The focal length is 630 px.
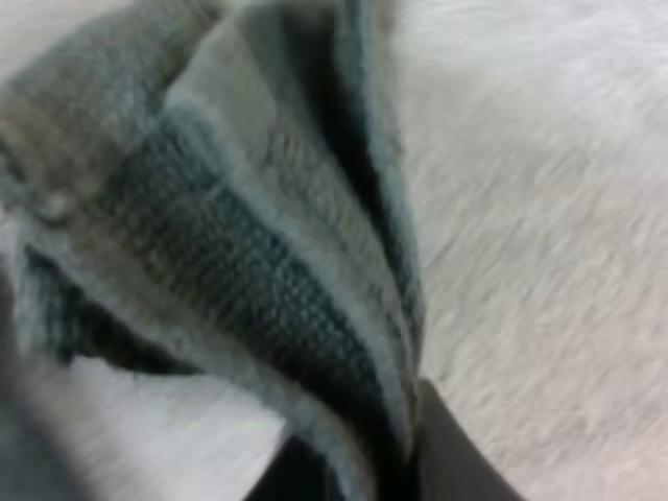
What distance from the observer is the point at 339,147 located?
0.12m

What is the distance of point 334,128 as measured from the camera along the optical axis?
122 mm
